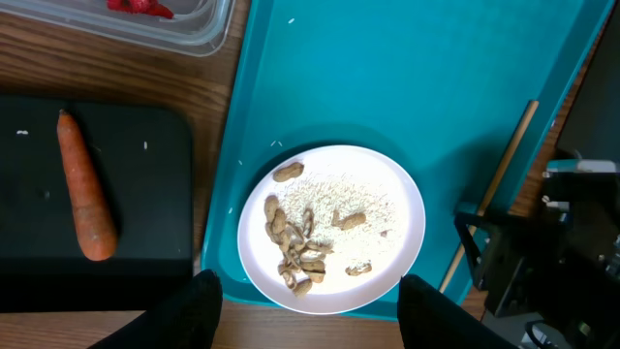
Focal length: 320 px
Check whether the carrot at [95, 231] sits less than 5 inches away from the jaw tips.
No.
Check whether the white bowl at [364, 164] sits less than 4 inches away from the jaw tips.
No.
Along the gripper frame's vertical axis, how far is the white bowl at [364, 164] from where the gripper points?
2.1 inches down.
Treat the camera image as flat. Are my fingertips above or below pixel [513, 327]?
Above.
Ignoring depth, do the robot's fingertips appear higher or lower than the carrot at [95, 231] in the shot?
Lower.
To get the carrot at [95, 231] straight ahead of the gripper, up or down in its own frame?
Down.
